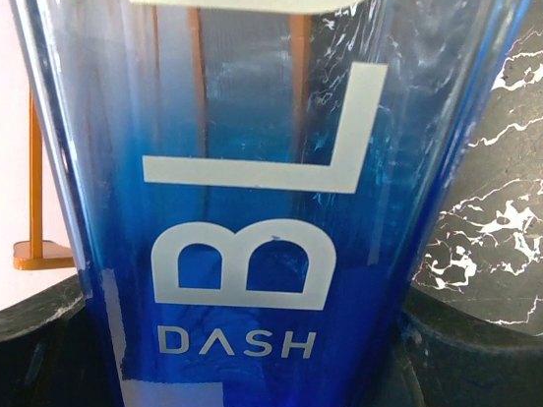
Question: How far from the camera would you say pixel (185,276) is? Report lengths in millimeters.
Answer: 68 mm

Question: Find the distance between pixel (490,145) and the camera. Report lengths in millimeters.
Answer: 321 mm

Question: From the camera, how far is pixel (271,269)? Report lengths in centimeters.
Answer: 6.8 cm

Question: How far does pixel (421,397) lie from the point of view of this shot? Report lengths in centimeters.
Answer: 7.5 cm

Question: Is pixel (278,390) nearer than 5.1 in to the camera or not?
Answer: yep

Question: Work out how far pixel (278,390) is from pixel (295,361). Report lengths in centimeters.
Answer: 1.0 cm

